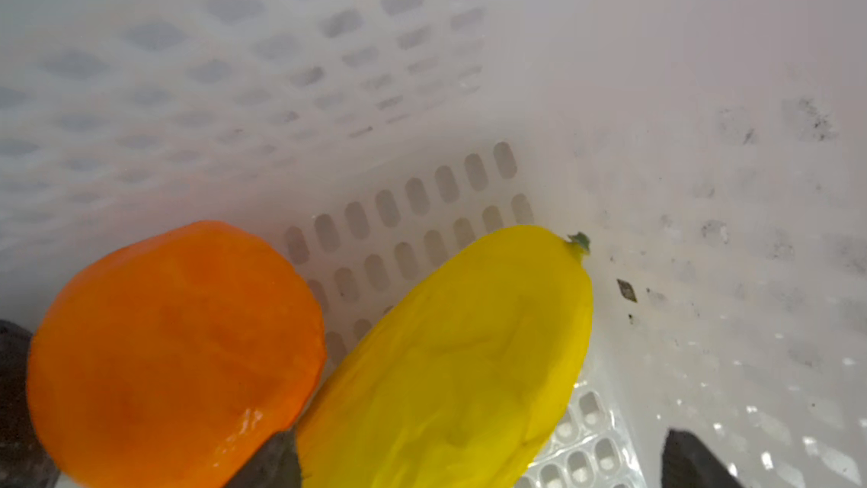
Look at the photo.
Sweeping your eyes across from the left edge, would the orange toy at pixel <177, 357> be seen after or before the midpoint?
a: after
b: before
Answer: b
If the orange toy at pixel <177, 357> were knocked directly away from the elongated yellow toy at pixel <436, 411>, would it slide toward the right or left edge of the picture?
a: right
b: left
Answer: b
